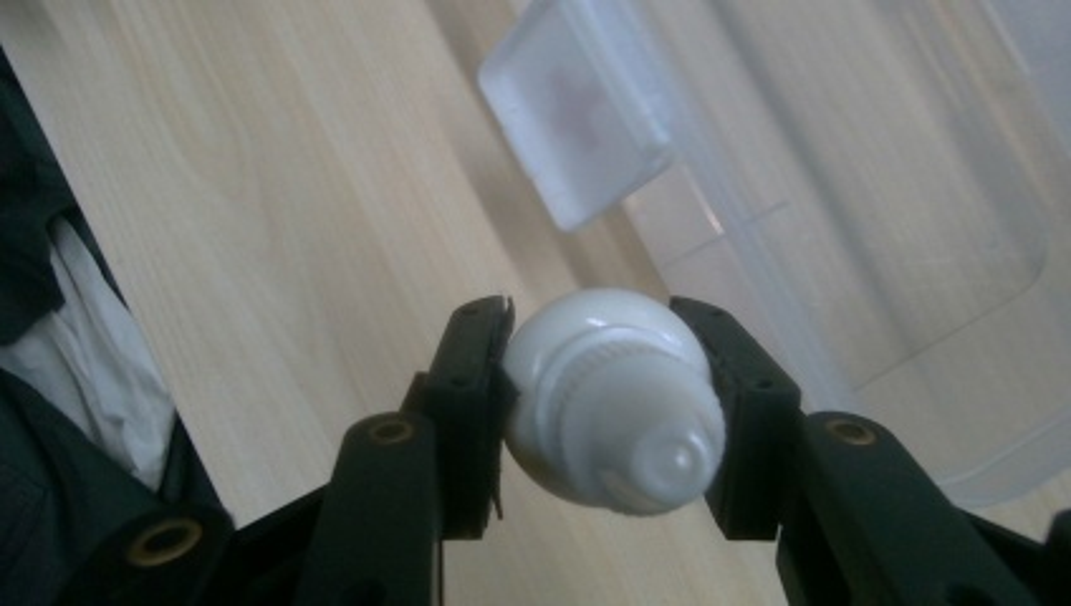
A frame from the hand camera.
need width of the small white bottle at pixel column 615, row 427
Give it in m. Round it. approx. 0.03 m
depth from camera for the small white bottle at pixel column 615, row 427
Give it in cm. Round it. approx. 7 cm
